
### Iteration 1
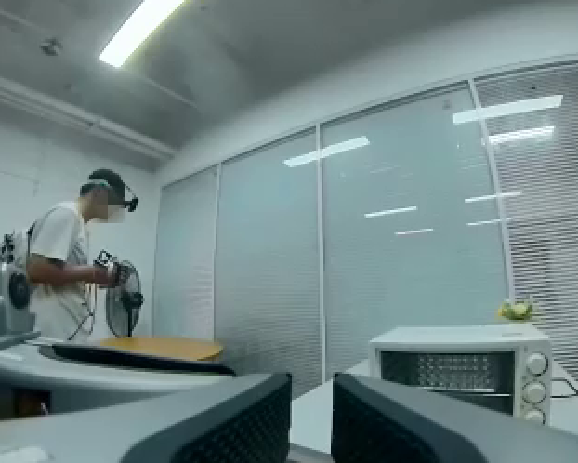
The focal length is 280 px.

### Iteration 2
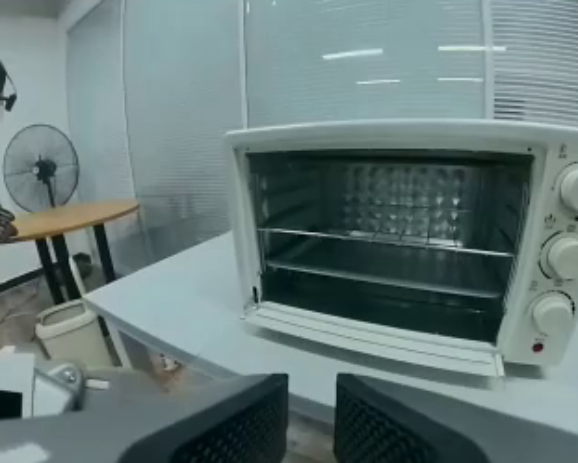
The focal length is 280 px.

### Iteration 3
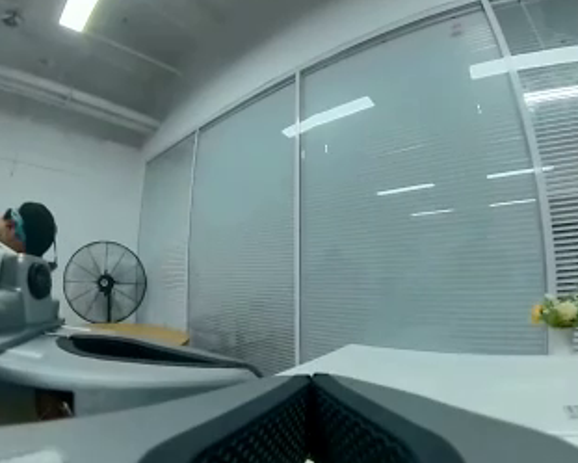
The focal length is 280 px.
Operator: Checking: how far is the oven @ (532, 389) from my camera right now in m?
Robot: The camera is 0.20 metres from the oven @ (532, 389).
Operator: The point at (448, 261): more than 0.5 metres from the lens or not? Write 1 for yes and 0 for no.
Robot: 1
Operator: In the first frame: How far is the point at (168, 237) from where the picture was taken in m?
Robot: That's 3.06 metres.
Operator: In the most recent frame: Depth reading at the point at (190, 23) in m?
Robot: About 2.38 metres from the camera.
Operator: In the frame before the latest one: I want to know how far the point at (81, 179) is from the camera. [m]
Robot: The camera is 2.43 metres from the point at (81, 179).
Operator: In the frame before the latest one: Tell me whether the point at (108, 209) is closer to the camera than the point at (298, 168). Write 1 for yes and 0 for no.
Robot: 0
